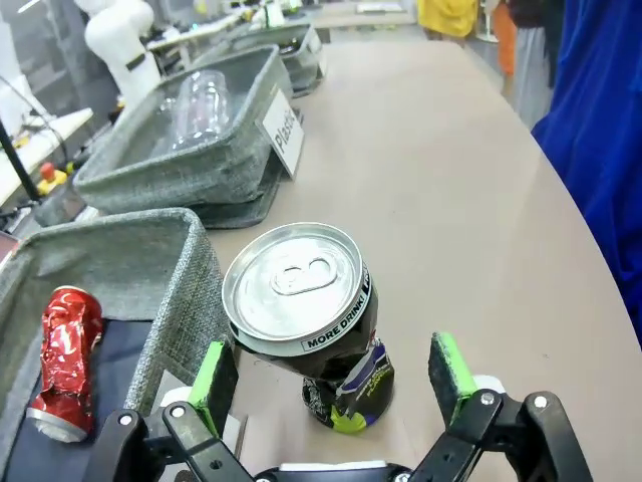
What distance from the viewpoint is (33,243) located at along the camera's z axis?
0.273 m

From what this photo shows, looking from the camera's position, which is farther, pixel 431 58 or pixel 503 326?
pixel 431 58

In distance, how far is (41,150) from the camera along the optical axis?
818mm

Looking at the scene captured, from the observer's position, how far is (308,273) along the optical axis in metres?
0.134

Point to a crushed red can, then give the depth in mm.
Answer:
[65, 356], 221 mm

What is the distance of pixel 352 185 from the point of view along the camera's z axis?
1.287ft

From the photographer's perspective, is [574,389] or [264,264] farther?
[574,389]

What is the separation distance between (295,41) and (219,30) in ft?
5.647

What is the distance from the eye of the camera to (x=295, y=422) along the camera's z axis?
21.6 cm

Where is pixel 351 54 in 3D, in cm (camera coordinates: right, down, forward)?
(7.0, -46.9, 79.1)

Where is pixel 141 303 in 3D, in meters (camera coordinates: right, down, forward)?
(-0.159, 0.047, 0.291)

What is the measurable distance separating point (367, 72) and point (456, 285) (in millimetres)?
553

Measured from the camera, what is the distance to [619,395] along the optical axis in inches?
7.14

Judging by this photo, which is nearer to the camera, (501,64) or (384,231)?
(384,231)

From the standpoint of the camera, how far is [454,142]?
1.430 feet

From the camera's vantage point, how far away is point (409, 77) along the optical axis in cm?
63.0

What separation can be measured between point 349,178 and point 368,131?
0.119m

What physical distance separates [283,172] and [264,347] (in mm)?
335
